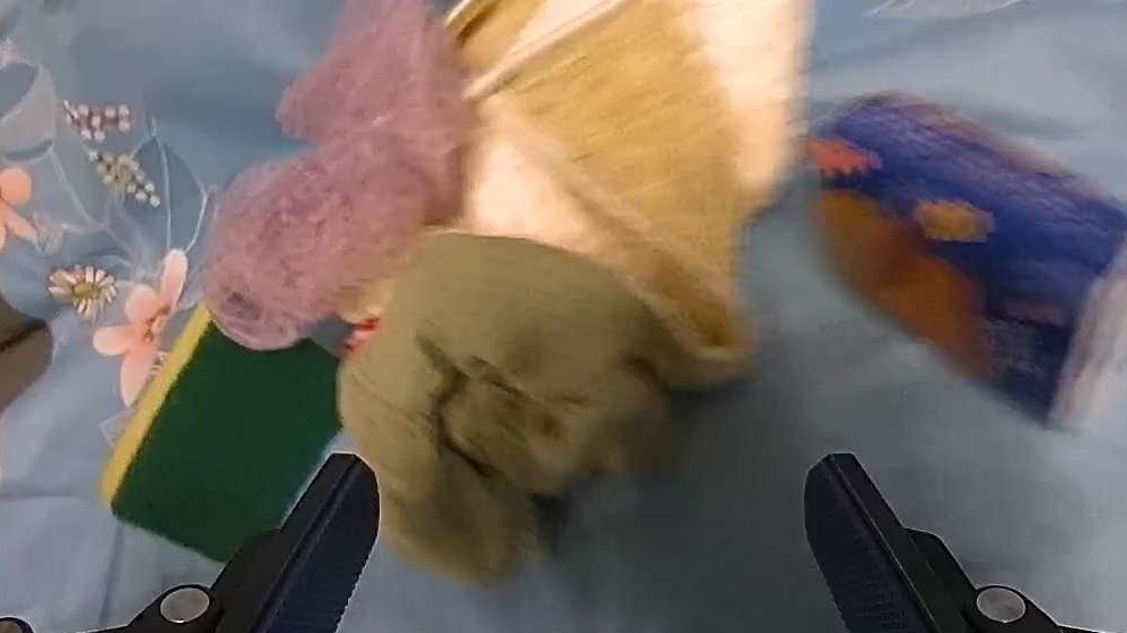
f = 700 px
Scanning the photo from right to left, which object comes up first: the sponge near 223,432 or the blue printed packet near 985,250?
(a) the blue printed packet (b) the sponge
(a) the blue printed packet
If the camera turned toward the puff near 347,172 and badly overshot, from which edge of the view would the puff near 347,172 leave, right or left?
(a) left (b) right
(b) right
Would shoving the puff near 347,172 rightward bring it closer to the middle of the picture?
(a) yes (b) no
(a) yes
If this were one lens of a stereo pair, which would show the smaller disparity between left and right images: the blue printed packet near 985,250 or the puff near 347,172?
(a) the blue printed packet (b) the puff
(b) the puff
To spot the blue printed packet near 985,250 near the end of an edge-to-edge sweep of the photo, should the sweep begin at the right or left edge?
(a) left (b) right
(a) left
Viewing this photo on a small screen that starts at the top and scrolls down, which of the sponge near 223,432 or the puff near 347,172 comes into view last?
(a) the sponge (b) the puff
(a) the sponge
